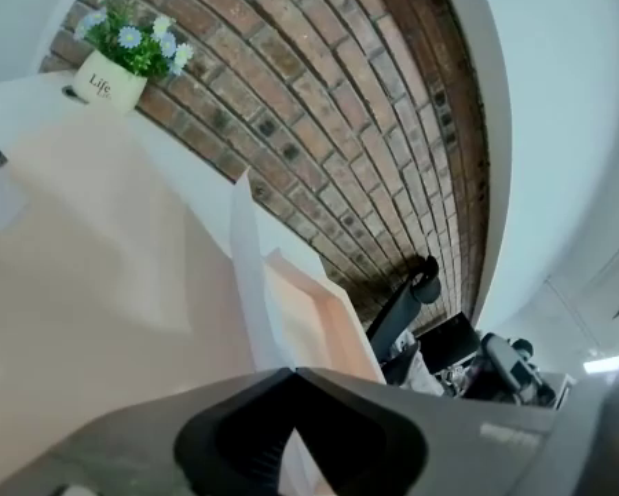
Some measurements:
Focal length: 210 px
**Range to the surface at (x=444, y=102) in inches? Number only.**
18.1

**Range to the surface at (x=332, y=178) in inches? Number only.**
21.2

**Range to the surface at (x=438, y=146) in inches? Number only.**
21.7

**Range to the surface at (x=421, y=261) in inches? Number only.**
36.4

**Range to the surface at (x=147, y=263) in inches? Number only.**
7.1

